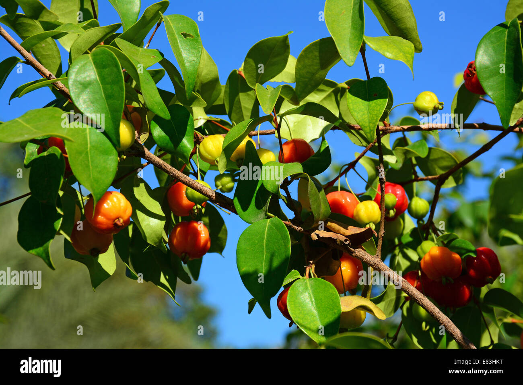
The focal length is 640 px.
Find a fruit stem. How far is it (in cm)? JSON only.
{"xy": [198, 160], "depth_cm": 38.1}
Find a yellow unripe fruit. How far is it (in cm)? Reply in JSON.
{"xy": [126, 135], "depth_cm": 33.9}
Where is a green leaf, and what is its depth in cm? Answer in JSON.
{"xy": [264, 259], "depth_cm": 33.1}
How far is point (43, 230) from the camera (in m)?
0.337
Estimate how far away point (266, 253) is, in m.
0.331
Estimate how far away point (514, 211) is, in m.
0.488
